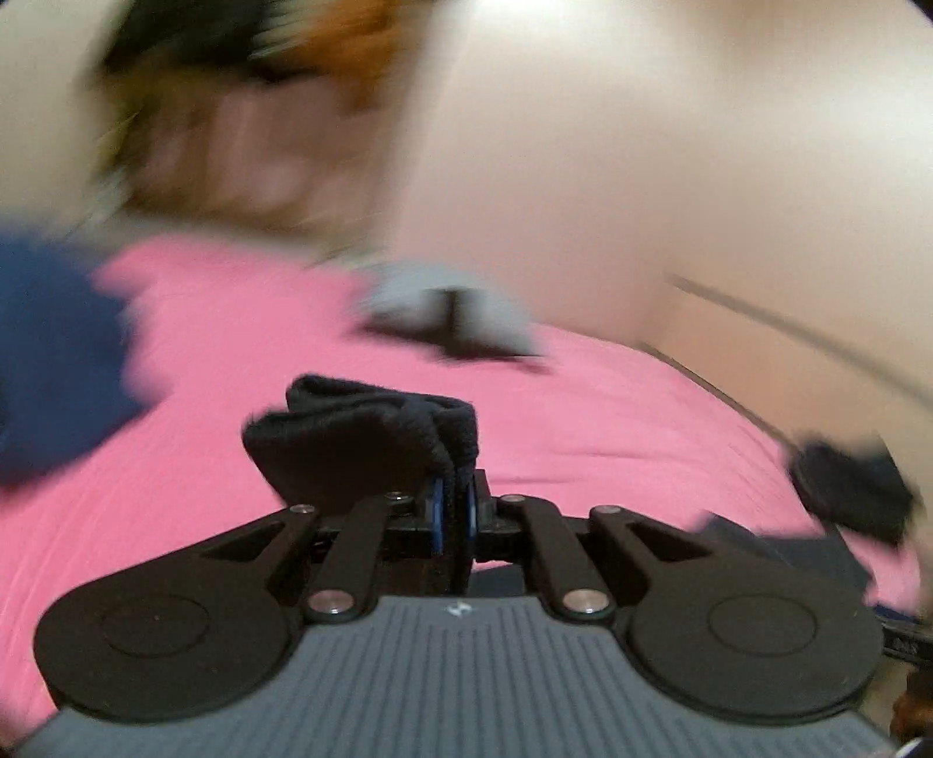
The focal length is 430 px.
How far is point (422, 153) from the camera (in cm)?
128.7
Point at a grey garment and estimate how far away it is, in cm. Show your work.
Pixel: (406, 301)
Opposite edges: (372, 287), (531, 330)
Apparent span = sqrt((531 - 372)^2 + (330 - 287)^2) = 165 px
Physical span: about 33.9 cm
Distance from the camera = focal length * physical span / apparent span = 430 * 33.9 / 165 = 88.3 cm
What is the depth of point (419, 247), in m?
1.410
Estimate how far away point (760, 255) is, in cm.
128.3
